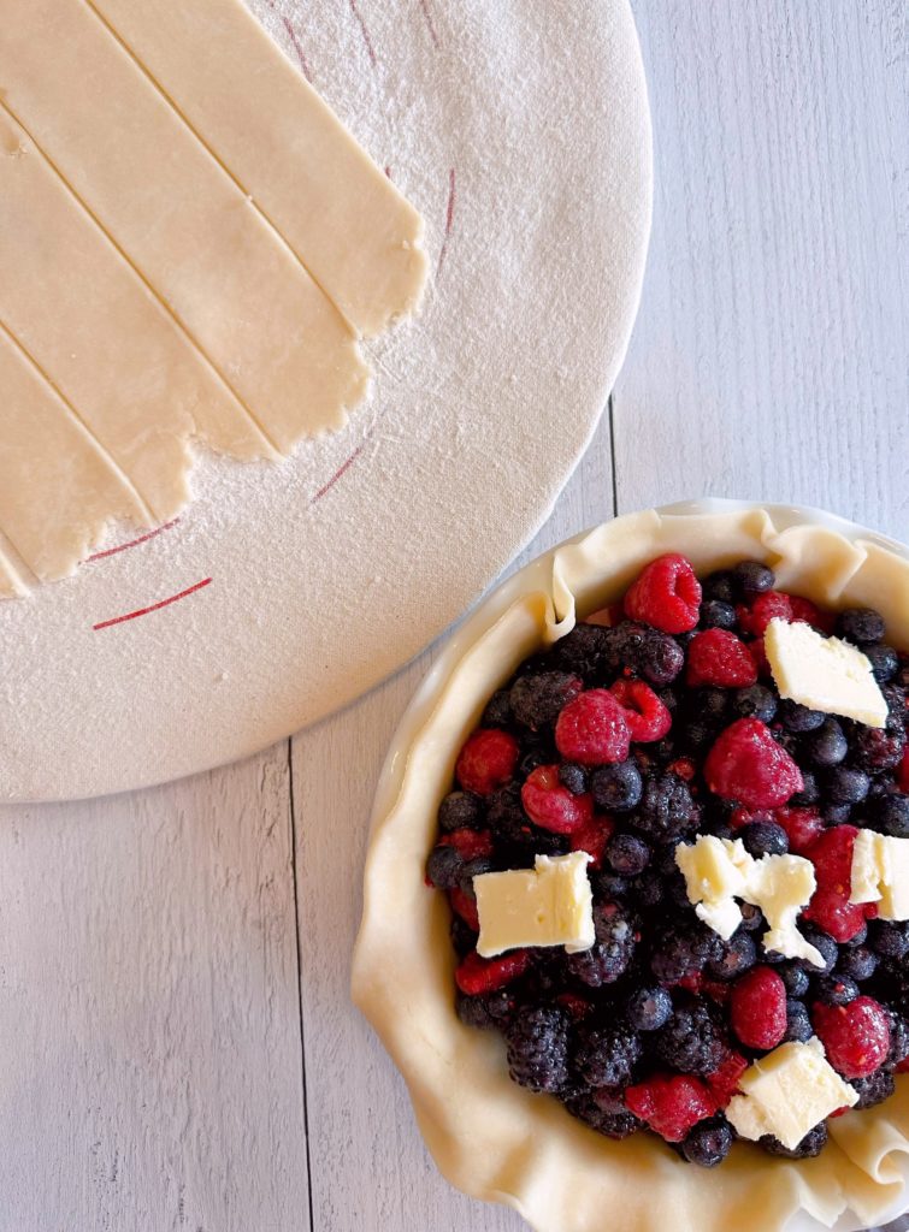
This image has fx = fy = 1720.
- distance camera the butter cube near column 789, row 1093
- Around 20.3 in
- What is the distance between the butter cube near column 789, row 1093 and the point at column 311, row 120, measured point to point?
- Around 13.8 in
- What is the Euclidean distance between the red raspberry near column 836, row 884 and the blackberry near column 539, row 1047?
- Around 4.0 in
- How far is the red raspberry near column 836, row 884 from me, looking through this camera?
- Around 20.6 in
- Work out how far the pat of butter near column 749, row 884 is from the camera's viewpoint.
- Around 20.2 in
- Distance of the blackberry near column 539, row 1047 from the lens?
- Around 20.4 in
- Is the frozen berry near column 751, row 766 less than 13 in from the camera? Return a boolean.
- False
